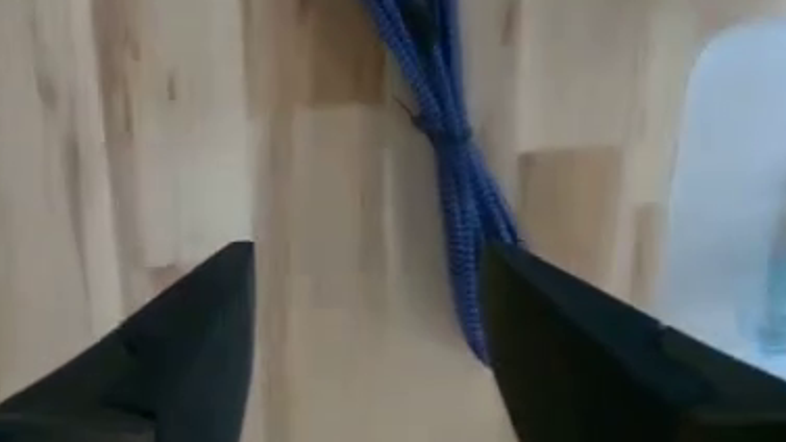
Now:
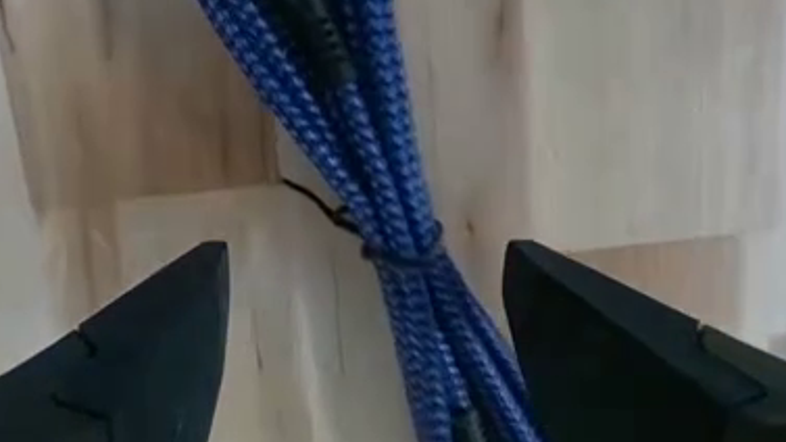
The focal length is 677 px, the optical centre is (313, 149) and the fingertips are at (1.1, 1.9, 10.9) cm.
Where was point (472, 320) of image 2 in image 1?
[486, 179]
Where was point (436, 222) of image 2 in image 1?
[470, 125]
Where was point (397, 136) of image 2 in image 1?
[458, 76]
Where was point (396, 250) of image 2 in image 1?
[452, 136]
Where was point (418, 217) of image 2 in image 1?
[463, 120]
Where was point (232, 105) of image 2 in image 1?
[365, 58]
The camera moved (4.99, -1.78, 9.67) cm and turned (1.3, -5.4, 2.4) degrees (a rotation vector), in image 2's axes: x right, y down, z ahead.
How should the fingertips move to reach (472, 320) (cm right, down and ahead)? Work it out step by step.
Match in image 1: (486, 179)
Lens distortion: small
Corrected for the turn = (486, 179) rotated by (-1.3, 5.4, -2.4) degrees = (558, 187)
Shift in y = 187 - 320 = -133 px
Pixels from centre = 187 - 149 = 38 px
Depth = (focal length × move down - pixels from centre × move ahead) / shift = (677 × (-1.78) - 38 × 9.67) / (-133) = (-1205.06 - 367.46) / (-133) = -1572.52 / (-133) = 11.8 cm
Right of the camera = (x - centre x) × depth / focal length = (472 - 313) × 11.8 / 677 = 2.8 cm
Down from the camera = (y - centre y) × depth / focal length = (320 - 149) × 11.8 / 677 = 3.0 cm
From the fingertips = (right, down, depth) - fingertips = (2.8, 3.0, 11.8) - (1.1, 1.9, 10.9) = (1.7, 1.1, 0.9) cm
Is that point where the fingertips would close? maybe
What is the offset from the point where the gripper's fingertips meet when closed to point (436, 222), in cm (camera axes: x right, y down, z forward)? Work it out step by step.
Match in image 1: (470, 125)
Lens distortion: small
Corrected for the turn = (470, 125) rotated by (-1.3, 5.4, -2.4) degrees = (538, 132)
Shift in x = 538 - 436 = 102 px
Pixels from centre = 538 - 313 = 225 px
Depth = (focal length × move right - pixels from centre × move ahead) / shift = (677 × 4.99 - 225 × 9.67) / 102 = (3378.23 - 2175.75) / 102 = 1202.48 / 102 = 11.8 cm
Right of the camera = (x - centre x) × depth / focal length = (436 - 313) × 11.8 / 677 = 2.1 cm
Down from the camera = (y - centre y) × depth / focal length = (222 - 149) × 11.8 / 677 = 1.3 cm
From the fingertips = (right, down, depth) - fingertips = (2.1, 1.3, 11.8) - (1.1, 1.9, 10.9) = (1.0, -0.6, 0.9) cm
Is that point where the fingertips would close? maybe
